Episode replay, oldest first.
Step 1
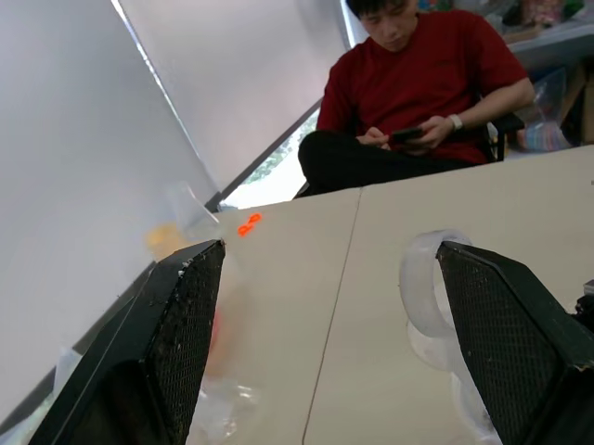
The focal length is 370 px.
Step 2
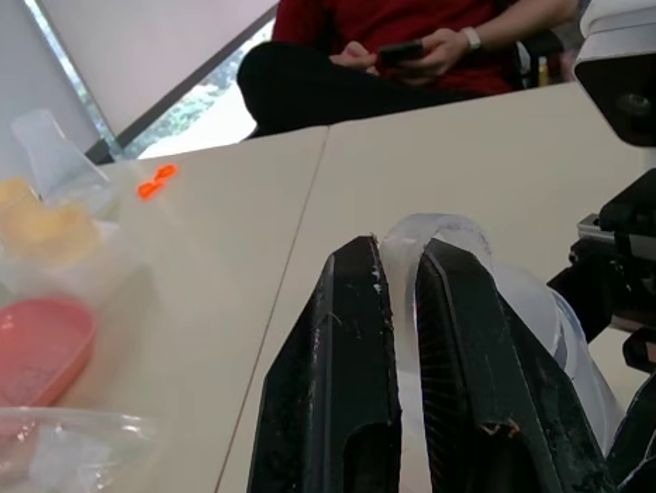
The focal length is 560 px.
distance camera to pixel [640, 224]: 145 mm
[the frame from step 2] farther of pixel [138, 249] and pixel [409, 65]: Pixel [409, 65]
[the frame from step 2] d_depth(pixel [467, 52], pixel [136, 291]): 459 mm
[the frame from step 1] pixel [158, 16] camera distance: 951 mm
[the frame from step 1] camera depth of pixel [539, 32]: 1304 mm
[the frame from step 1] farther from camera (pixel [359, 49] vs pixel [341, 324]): Pixel [359, 49]
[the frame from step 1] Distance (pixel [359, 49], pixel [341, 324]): 989 mm
